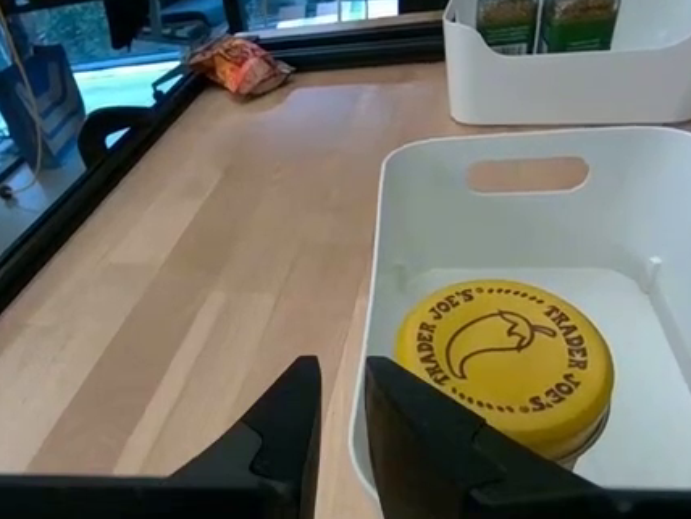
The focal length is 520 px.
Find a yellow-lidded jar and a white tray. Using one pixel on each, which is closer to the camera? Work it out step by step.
Yellow-lidded jar: at (506, 348), depth ≈ 12.6 cm
White tray: at (646, 83), depth ≈ 36.5 cm
Compare the depths: 12.6 < 36.5
Answer: yellow-lidded jar
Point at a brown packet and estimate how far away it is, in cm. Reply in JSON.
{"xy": [233, 60], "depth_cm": 58.4}
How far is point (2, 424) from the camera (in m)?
0.284
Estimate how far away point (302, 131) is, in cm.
48.2
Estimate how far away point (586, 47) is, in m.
0.378
